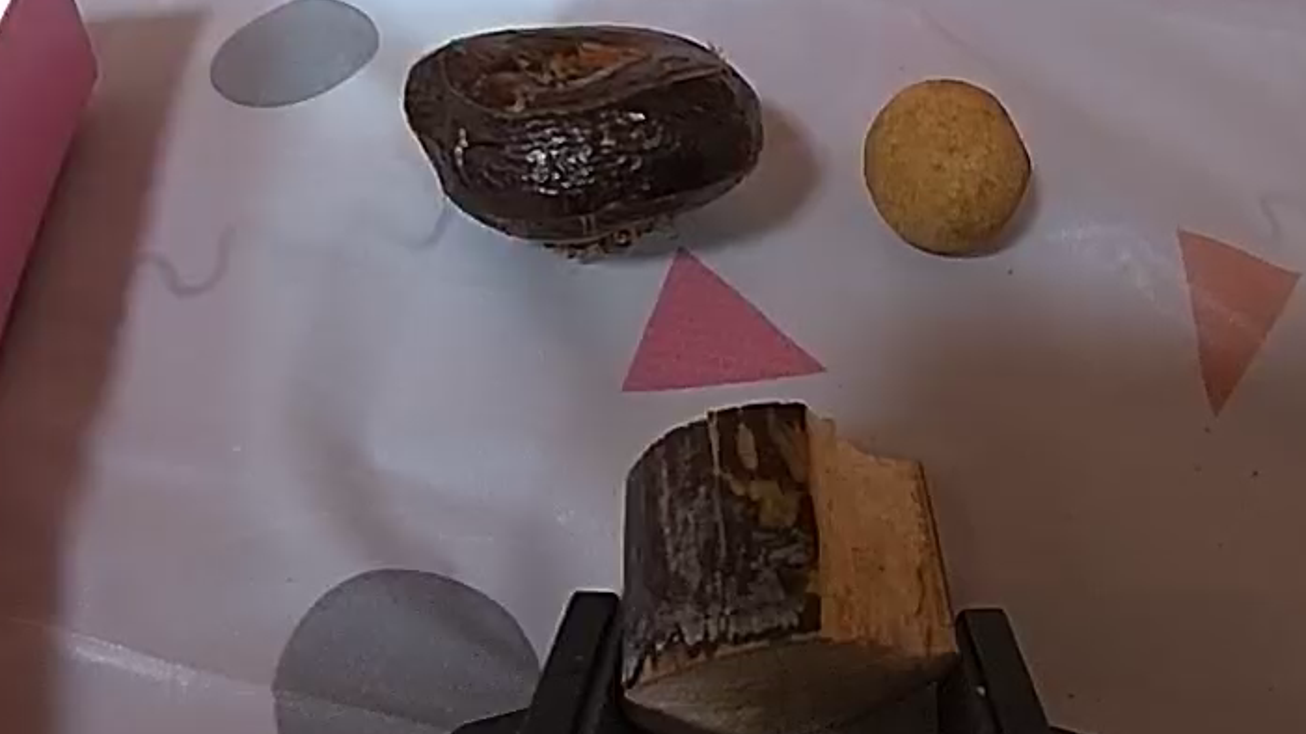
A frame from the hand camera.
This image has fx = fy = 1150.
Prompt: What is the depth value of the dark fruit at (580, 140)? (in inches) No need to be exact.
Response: Roughly 6 in.

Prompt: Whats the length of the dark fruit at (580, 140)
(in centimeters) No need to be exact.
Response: Roughly 5 cm.

